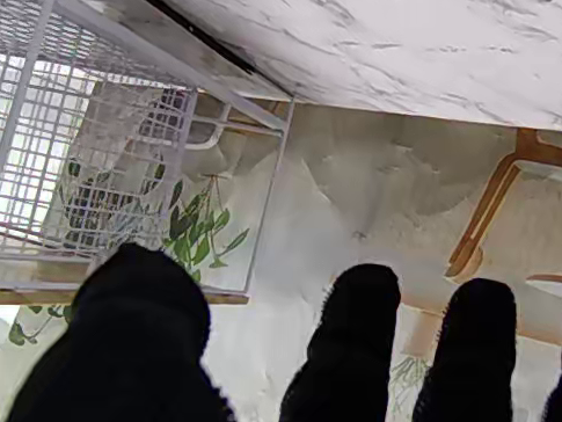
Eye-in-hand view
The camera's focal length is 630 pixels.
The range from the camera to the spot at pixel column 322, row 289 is 744mm.
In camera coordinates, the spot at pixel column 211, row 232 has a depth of 889mm.
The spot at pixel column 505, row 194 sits 650mm from the camera.
